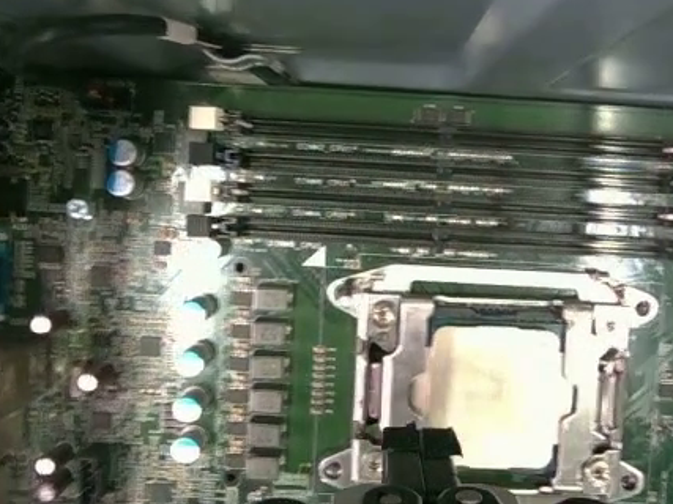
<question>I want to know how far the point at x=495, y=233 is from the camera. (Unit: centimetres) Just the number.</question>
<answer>19.3</answer>
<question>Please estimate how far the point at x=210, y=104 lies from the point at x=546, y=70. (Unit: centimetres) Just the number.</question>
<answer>10.1</answer>
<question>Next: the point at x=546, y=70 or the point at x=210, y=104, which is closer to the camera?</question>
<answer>point at x=546, y=70</answer>
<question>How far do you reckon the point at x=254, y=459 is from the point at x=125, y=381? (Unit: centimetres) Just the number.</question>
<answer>4.8</answer>
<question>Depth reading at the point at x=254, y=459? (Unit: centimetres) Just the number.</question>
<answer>19.7</answer>
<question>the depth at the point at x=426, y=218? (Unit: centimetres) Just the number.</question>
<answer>19.4</answer>
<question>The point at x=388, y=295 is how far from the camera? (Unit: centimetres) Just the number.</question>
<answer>19.3</answer>
